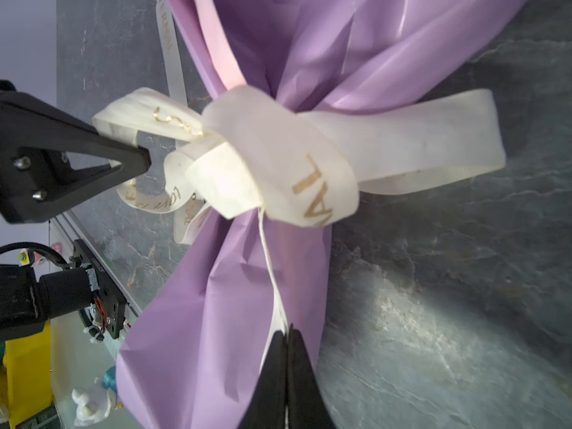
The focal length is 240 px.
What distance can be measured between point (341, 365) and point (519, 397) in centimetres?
8.3

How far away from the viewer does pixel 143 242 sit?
11.80 inches

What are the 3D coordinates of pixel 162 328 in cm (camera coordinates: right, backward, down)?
(-7.0, -13.9, 6.1)

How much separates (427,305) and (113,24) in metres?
0.436

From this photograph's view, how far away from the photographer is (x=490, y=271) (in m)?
0.107

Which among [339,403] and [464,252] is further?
[339,403]

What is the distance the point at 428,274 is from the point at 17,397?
0.990 metres

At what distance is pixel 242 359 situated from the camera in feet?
0.381

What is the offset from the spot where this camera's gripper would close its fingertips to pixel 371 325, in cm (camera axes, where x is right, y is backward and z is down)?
(5.0, -4.5, 1.2)

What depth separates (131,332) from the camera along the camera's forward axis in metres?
0.137

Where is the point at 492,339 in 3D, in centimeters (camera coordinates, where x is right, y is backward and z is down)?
(9.2, -10.9, 5.2)

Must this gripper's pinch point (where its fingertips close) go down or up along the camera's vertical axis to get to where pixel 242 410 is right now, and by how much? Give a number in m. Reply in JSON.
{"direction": "down", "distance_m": 0.036}

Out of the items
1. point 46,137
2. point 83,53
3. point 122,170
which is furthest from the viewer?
point 83,53

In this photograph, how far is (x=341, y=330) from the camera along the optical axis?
0.500ft

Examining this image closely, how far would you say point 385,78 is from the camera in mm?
68

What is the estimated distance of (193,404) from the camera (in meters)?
0.131

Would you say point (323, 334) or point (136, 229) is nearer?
point (323, 334)

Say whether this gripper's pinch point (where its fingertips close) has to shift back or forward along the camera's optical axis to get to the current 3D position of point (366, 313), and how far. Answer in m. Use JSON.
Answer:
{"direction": "forward", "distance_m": 0.046}

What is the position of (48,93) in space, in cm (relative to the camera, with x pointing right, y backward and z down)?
(-48.1, -47.9, -23.0)

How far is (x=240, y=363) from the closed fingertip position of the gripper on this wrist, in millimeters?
34

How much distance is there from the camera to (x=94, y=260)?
1.324 feet

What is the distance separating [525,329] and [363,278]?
0.068m

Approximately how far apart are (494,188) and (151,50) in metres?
0.317

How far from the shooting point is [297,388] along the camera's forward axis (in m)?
0.066

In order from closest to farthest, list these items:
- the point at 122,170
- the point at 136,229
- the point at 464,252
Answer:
the point at 464,252
the point at 122,170
the point at 136,229

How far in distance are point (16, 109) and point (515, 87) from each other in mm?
252

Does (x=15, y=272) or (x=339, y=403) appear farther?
(x=15, y=272)
